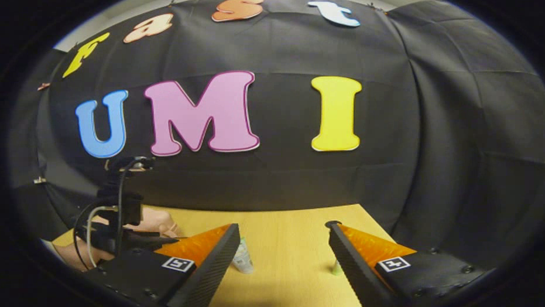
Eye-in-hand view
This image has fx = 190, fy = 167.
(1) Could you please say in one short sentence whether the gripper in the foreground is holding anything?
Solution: The gripper's jaws are open and do not appear to be holding anything.
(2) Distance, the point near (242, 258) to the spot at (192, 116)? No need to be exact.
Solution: Somewhere around 0.47 m.
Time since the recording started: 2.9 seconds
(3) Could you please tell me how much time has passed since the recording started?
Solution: 2.9 seconds
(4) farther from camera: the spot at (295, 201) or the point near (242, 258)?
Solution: The farther one is the spot at (295, 201).
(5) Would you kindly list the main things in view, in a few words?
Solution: Colourful letters, black curtain, gripper fingers, hand, small pale object
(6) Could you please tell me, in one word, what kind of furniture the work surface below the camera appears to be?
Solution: Table
